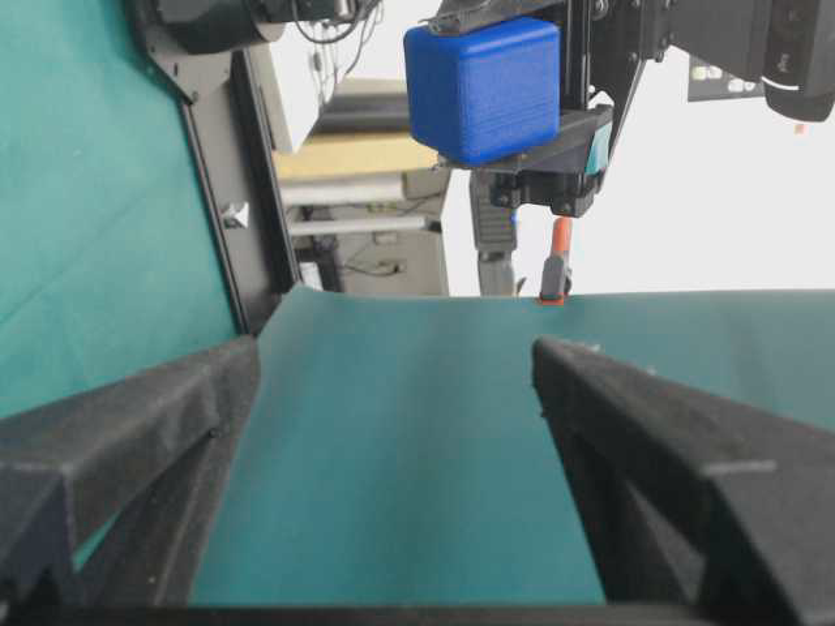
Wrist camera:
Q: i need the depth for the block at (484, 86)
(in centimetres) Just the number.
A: 26.7
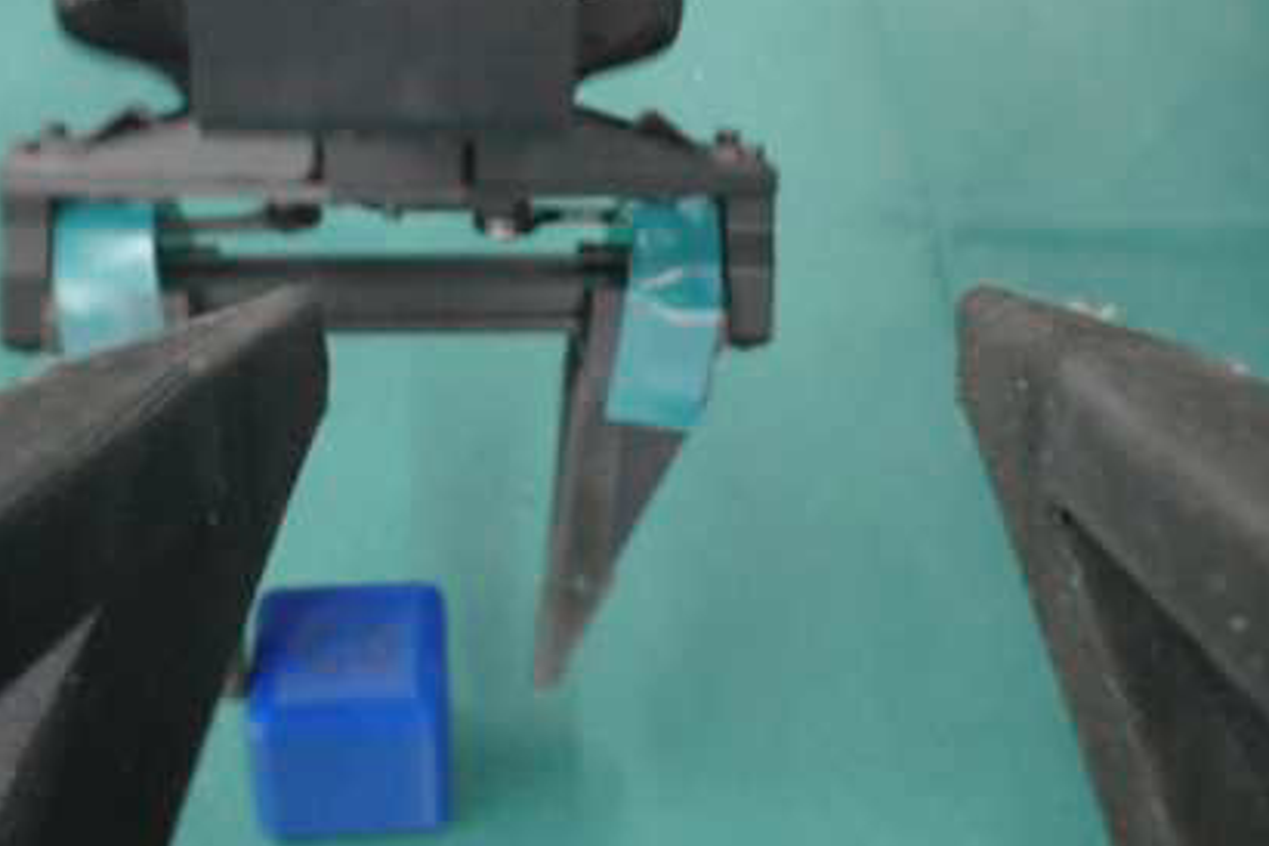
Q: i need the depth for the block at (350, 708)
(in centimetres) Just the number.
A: 36.5
